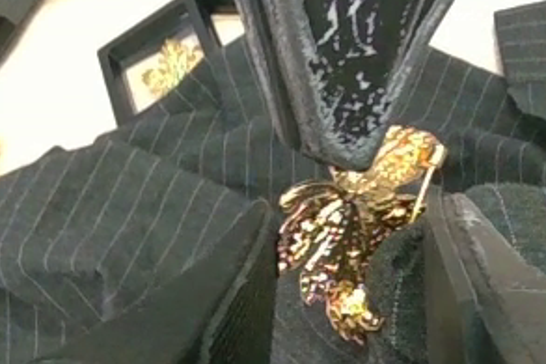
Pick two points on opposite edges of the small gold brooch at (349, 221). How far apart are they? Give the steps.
Actual span ≈ 2.2 cm
Edges: (281, 196), (389, 236)
Apparent span = √((389 - 281)² + (236 - 196)²) = 115 px
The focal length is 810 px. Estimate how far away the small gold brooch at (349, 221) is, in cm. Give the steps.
Depth = focal length · actual span / apparent span = 810 · 2.2 / 115 = 15.5 cm
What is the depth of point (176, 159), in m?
0.416
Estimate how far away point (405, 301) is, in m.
0.152
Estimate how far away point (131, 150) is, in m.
0.381
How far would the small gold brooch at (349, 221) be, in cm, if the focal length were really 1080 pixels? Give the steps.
Depth = focal length · actual span / apparent span = 1080 · 2.2 / 115 = 20.7 cm
